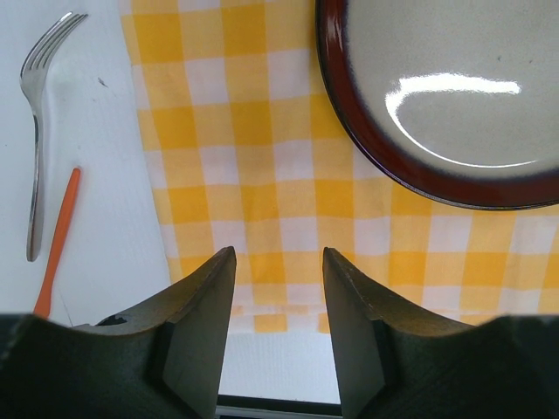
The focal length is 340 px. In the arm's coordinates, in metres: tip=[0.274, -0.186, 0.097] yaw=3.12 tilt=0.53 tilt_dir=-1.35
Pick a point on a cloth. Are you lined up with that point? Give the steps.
Cloth: at (257, 169)
Where the gripper would land: (296, 198)
Gap right in the picture ≈ -0.025 m
Gap up in the picture ≈ 0.018 m
Picture right, in the arm's axes = (cos(yaw), sin(yaw)) = (cos(3.12), sin(3.12)) = (-1.000, 0.022)
Picture up, in the arm's axes = (-sin(yaw), cos(yaw)) = (-0.022, -1.000)
Move = gap right · picture right + gap up · picture up = -0.025 · (-1.000, 0.022) + 0.018 · (-0.022, -1.000) = (0.025, -0.019) m
New position = tip + move = (0.274, -0.186) + (0.025, -0.019) = (0.299, -0.205) m
Distance to move = √(0.025² + (-0.019)²) = 0.031 m
Lined up (within 0.02 m)? 0.031 ≥ 0.02, so no
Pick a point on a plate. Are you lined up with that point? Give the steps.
Plate: at (443, 91)
Where the gripper would land: (296, 198)
Gap right in the picture ≈ 0.079 m
Gap up in the picture ≈ 0.066 m
Picture right, in the arm's axes = (cos(yaw), sin(yaw)) = (cos(3.12), sin(3.12)) = (-1.000, 0.022)
Picture up, in the arm's axes = (-sin(yaw), cos(yaw)) = (-0.022, -1.000)
Move = gap right · picture right + gap up · picture up = 0.079 · (-1.000, 0.022) + 0.066 · (-0.022, -1.000) = (-0.080, -0.064) m
New position = tip + move = (0.274, -0.186) + (-0.080, -0.064) = (0.194, -0.250) m
Distance to move = √((-0.080)² + (-0.064)²) = 0.102 m
Lined up (within 0.02 m)? 0.102 ≥ 0.02, so no
